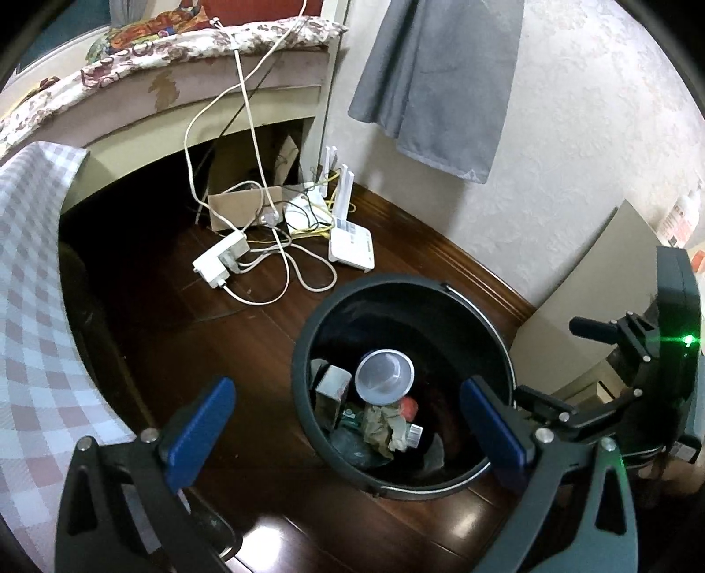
[request] What depth would a depth sensor at the camera report for the power strip at pixel (220,260)? (in mm)
[reply] 540
[request] camera distance: the grey paper cup at pixel (384,370) less than the black round bin at pixel (466,303)?
[reply] No.
[request] Please tell me the depth of the grey garment at pixel (440,79) as seen from the camera. (in mm)
[reply] 288
